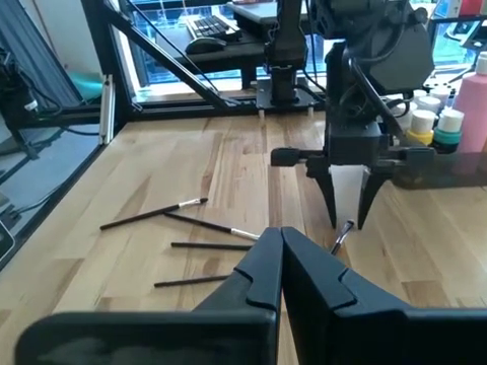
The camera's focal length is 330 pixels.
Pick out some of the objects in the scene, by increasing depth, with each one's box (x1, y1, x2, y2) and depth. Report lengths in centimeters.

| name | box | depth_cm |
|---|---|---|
| small paint bottle | [406, 110, 436, 146] | 42.2 |
| small paint bottle | [415, 96, 441, 115] | 44.8 |
| small paint bottle | [429, 86, 451, 113] | 47.8 |
| black computer mouse | [186, 38, 226, 55] | 99.1 |
| computer keyboard | [185, 15, 241, 42] | 118.8 |

